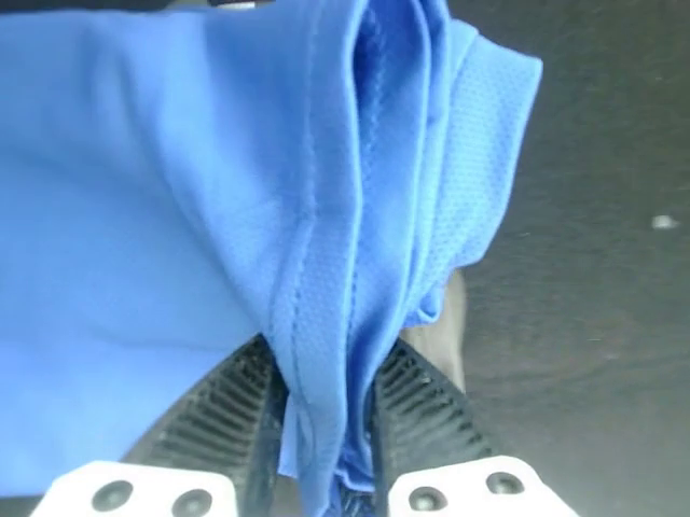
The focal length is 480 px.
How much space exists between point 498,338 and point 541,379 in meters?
0.028

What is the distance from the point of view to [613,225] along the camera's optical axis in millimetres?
230

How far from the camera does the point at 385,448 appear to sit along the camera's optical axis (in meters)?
0.086

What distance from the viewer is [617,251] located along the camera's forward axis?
230 mm

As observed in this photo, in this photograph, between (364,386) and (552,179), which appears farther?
(552,179)

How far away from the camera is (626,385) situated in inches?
8.98

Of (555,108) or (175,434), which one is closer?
(175,434)

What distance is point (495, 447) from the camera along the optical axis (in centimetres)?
8.6

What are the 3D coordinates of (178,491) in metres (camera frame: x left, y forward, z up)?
(0.027, 0.073, -0.035)

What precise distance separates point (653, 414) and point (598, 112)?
0.477 feet

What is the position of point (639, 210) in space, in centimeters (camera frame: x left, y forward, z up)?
(-13.4, 23.3, 2.3)

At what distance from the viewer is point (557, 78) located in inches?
8.96

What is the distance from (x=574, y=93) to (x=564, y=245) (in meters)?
0.072

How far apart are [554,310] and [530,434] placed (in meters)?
0.056

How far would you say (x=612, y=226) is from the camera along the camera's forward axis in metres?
0.230

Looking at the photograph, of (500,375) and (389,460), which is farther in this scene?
(500,375)

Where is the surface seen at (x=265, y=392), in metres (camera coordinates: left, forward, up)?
(0.019, 0.099, -0.027)

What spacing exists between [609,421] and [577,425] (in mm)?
17

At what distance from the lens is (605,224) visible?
229 mm

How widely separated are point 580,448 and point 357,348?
0.564ft

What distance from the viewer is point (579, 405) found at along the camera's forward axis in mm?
223
